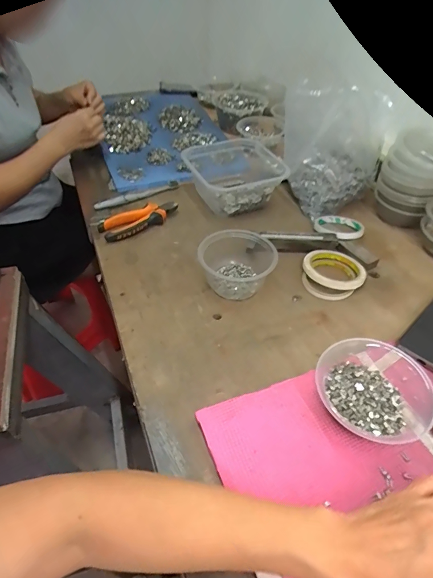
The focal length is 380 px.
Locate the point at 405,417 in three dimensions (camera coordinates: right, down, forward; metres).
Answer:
(0.209, 0.143, 0.421)

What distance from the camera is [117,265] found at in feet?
1.991

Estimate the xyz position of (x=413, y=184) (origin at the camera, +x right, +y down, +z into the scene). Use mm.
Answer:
(344, -183, 664)

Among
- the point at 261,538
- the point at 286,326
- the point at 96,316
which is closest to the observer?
the point at 261,538

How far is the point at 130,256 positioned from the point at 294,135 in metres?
0.380

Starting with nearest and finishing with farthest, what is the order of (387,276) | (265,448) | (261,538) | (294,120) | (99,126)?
(261,538) < (265,448) < (387,276) < (294,120) < (99,126)

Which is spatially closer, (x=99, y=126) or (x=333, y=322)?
(x=333, y=322)

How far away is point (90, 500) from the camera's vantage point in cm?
28.9

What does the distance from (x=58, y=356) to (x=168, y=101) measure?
76.8cm

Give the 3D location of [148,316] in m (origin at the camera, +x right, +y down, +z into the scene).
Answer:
(-0.098, 0.039, 0.550)

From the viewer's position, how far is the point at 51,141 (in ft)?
2.337

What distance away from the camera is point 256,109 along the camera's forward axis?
0.960m

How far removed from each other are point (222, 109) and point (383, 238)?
0.513 m

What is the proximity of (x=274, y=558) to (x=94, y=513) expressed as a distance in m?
0.138

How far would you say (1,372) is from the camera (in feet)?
1.694

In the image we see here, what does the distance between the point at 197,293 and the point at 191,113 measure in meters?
0.624

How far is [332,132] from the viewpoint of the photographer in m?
0.683

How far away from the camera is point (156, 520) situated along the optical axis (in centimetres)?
29.1

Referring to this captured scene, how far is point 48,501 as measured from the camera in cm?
27.6

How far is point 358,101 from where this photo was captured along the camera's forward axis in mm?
647

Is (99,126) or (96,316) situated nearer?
(99,126)

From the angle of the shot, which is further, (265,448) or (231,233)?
(231,233)

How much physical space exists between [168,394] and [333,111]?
565mm
